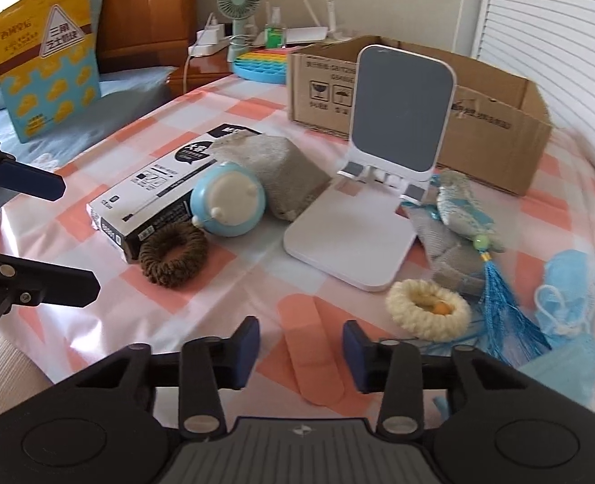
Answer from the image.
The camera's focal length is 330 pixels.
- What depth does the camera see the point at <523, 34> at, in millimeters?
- Around 537 millimeters
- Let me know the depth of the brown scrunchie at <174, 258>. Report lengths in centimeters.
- Around 19.8 centimeters
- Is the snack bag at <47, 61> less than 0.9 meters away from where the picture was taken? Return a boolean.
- True
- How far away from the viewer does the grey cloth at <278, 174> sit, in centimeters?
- Around 22.5 centimeters
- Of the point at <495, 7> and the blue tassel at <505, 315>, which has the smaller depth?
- The blue tassel at <505, 315>
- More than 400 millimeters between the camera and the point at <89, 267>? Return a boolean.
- False
